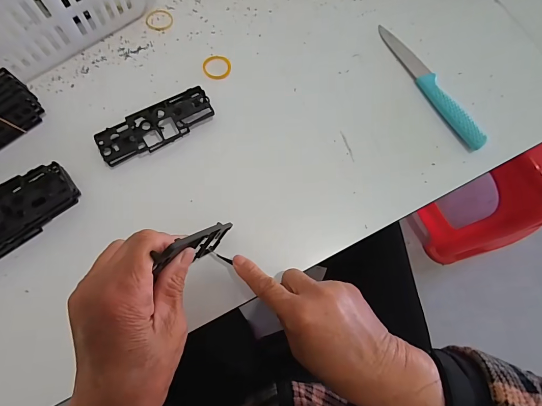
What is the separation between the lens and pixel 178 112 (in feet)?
1.102

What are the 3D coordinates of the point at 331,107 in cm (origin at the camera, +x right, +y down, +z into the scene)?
(6.7, -10.7, 35.8)

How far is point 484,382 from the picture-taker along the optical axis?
9.59 inches

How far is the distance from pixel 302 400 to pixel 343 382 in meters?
0.127

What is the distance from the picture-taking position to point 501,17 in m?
0.407

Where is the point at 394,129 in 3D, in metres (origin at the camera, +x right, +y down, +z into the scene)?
(0.135, -0.081, 0.353)

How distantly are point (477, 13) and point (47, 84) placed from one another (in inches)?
20.38

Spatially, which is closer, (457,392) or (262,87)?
(457,392)

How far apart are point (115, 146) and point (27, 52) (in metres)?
0.131

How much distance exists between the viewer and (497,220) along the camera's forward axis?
81.8 centimetres

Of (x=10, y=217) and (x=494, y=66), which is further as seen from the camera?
(x=494, y=66)

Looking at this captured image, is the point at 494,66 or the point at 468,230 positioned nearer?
the point at 494,66

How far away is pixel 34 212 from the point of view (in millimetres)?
282

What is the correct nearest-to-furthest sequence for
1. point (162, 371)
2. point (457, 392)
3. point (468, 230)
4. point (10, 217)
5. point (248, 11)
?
point (162, 371)
point (457, 392)
point (10, 217)
point (248, 11)
point (468, 230)

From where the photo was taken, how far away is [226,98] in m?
0.356

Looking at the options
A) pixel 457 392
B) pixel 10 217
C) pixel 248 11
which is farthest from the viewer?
pixel 248 11

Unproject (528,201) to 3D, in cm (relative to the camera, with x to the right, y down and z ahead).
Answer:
(58.3, -0.4, 73.2)

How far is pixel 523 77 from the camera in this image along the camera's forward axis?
381 millimetres

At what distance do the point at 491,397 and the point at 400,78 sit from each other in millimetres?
315

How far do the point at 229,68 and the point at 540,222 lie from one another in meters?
0.805

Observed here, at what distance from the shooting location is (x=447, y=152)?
34.9 centimetres

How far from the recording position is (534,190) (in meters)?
0.710

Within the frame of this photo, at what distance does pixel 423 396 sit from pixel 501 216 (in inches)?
29.63
